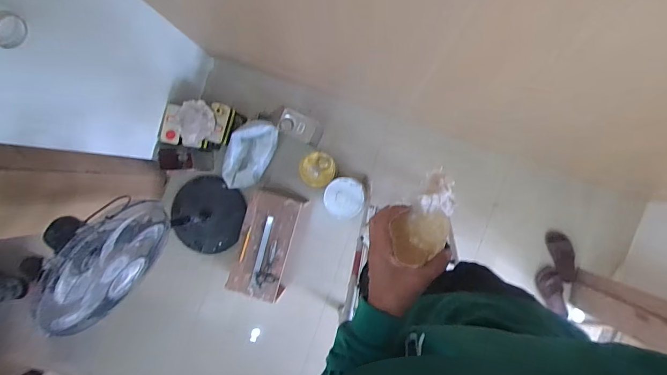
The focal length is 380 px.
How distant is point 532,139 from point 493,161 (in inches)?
7.52

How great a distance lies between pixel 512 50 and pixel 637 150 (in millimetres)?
683

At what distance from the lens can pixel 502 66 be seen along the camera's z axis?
65.32 inches

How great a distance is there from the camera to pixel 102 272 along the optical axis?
108.1 centimetres

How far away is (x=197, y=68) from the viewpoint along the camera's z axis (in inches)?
71.51

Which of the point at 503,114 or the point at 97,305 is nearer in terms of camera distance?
the point at 97,305

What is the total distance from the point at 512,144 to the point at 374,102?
67.5 cm

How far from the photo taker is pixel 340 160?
6.450 feet

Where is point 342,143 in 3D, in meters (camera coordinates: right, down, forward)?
(0.048, -0.228, 1.969)

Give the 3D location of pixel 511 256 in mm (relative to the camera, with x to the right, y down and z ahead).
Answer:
(871, 337, 1865)

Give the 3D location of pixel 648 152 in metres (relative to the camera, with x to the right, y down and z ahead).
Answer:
(1.332, -0.148, 1.613)

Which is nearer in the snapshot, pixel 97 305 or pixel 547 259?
pixel 97 305

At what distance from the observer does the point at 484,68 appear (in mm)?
1677

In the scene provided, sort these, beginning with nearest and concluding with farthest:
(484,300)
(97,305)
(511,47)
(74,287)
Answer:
(484,300)
(74,287)
(97,305)
(511,47)

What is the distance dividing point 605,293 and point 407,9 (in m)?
1.48

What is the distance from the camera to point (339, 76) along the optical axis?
185.8cm

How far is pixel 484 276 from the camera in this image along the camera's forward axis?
3.083ft

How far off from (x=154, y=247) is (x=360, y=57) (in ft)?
3.99

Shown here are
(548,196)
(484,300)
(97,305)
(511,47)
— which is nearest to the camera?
(484,300)

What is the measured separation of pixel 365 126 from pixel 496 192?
27.95 inches

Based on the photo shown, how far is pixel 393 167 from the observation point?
1891 mm

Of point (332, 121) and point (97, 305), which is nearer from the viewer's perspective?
point (97, 305)

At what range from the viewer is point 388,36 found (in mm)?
1722
